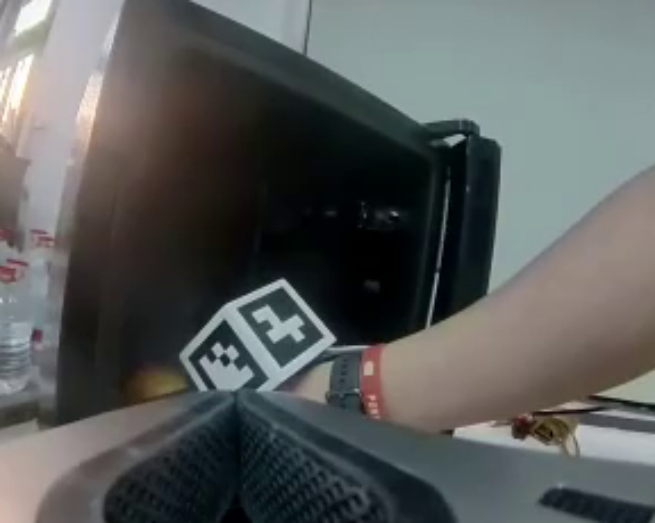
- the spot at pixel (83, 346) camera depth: 17.2 centimeters.
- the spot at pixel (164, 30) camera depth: 17.3 centimeters.
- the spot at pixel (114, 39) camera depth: 15.2 centimeters.
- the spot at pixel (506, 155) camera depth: 140.5 centimeters.
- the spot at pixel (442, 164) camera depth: 42.5 centimeters.
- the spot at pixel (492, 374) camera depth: 19.8 centimeters.
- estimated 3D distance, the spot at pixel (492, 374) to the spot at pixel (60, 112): 298.6 centimeters.
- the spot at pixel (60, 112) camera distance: 195.9 centimeters.
